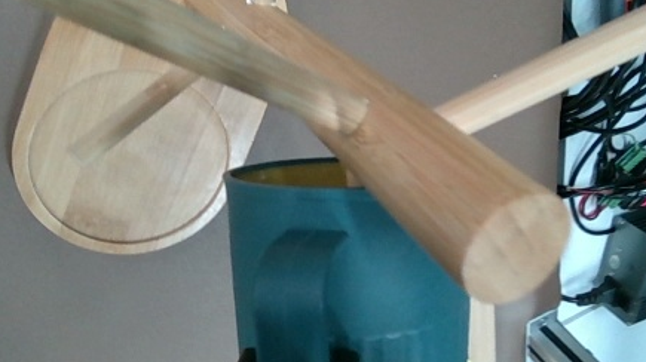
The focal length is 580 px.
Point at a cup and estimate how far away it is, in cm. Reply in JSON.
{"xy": [412, 331], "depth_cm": 16.2}
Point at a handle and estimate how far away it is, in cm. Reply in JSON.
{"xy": [294, 309], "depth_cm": 13.7}
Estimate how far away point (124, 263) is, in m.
0.400
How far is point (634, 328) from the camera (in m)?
0.770
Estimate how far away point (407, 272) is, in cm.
15.9
